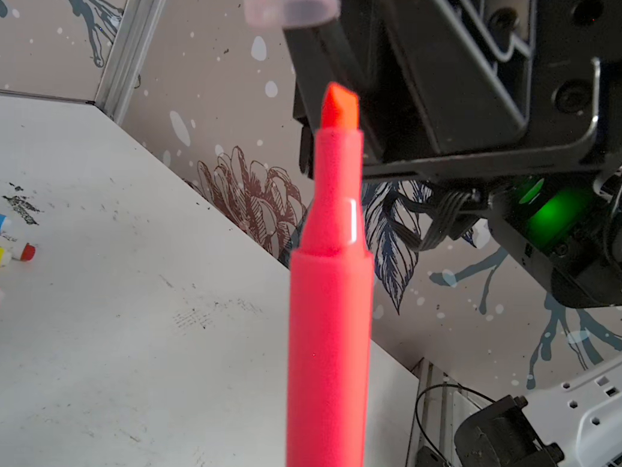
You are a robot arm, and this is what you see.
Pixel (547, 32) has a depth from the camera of 105 millimeters.
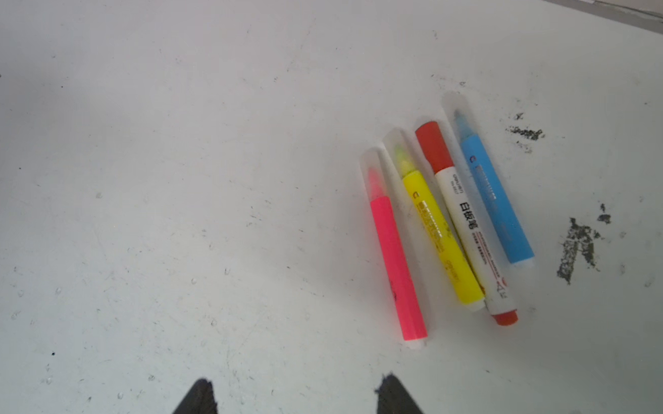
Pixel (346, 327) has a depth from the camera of 237 millimeters.
